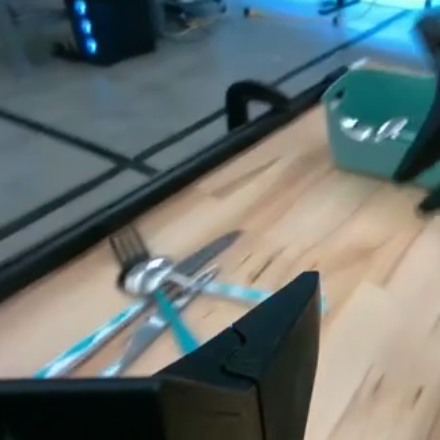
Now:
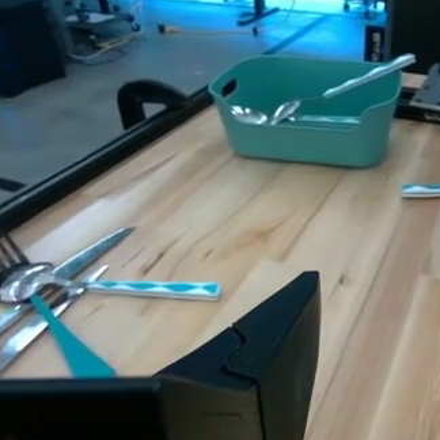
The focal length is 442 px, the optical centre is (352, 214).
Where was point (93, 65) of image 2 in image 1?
[180, 43]
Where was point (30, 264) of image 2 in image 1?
[151, 256]
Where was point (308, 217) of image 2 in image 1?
[409, 242]
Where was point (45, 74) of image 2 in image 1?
[138, 47]
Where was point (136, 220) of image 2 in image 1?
[244, 223]
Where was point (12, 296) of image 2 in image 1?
[136, 288]
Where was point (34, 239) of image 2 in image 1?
[154, 231]
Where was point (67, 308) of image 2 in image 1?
[184, 307]
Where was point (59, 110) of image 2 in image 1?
[147, 83]
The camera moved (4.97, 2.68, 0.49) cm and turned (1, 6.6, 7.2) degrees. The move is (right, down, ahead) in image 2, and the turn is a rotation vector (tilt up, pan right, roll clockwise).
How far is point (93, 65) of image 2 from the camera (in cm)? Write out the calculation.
In image 1: (180, 43)
Lens distortion: small
With the camera's turn undone = (180, 43) rotated by (-1, -6.6, -7.2) degrees = (99, 70)
Shift in x = 99 - 93 = 6 px, too small to triangulate
Depth ≈ 314.3 cm
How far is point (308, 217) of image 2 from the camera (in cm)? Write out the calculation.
In image 1: (409, 242)
Lens distortion: small
With the camera's turn undone = (409, 242) rotated by (-1, -6.6, -7.2) degrees = (361, 245)
Shift in x = 361 - 308 = 53 px
Pixels from centre = 361 - 352 = 9 px
Depth = (focal length * move right - pixels from centre * move ahead) / shift = (442 * 4.97 - 9 * 0.49) / 53 = (2196.74 - 4.41) / 53 = 2192.33 / 53 = 41.4 cm
